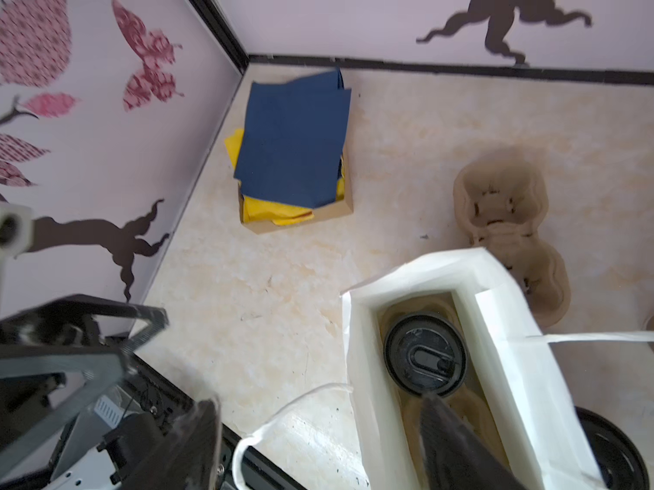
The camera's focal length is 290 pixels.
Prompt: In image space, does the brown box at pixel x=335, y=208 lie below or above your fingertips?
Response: above

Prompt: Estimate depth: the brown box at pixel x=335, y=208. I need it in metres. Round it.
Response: approx. 0.51 m

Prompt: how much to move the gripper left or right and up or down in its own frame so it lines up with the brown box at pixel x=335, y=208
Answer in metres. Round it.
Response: right: 0.04 m, down: 0.09 m

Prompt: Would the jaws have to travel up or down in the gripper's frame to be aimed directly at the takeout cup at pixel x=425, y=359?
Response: down

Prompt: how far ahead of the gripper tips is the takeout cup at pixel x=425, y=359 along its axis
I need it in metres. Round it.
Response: approx. 0.16 m

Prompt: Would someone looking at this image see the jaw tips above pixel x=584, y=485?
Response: yes

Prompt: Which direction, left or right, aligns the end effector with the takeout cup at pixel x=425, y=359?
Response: right

